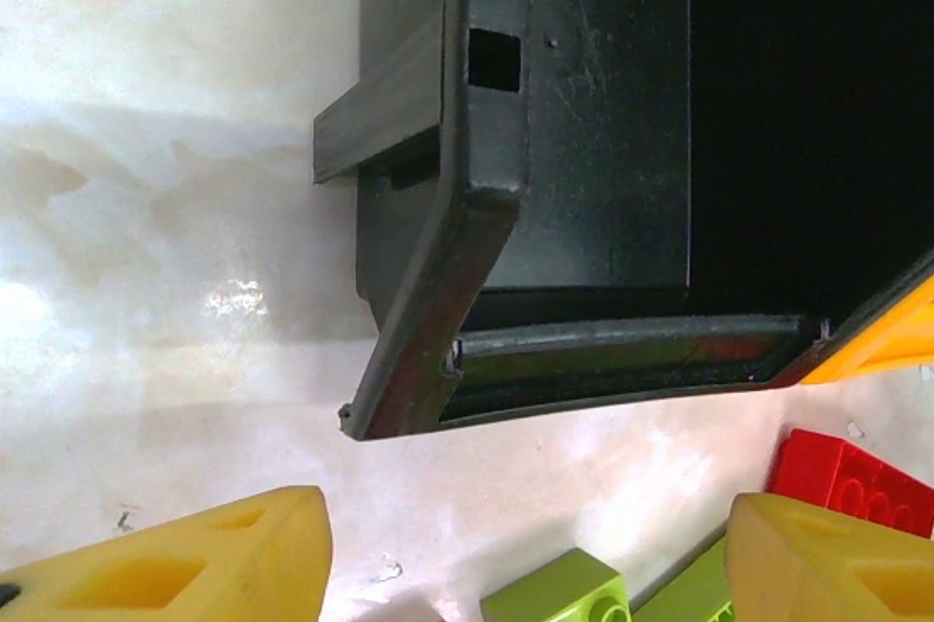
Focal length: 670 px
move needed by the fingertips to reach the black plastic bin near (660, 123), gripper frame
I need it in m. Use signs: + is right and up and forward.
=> +0.038, +0.029, +0.123
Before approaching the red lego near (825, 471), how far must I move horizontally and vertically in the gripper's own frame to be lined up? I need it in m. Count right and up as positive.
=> +0.094, -0.074
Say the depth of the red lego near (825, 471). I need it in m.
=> 0.209
